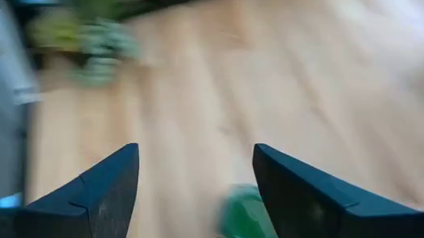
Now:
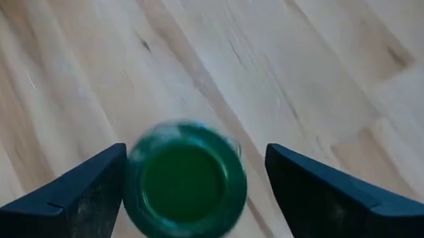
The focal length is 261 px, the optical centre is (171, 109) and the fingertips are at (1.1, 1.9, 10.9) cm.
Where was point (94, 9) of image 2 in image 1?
[195, 98]
